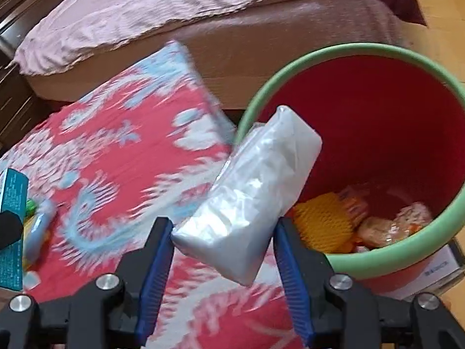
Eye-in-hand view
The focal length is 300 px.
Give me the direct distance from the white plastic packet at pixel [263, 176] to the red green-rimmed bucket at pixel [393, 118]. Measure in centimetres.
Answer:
29.3
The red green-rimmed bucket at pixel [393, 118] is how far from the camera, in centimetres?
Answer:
32.8
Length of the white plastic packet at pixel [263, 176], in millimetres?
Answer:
68
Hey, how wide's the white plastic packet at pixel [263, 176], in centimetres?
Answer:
3.0
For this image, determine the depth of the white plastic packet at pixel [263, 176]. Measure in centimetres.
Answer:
11.2
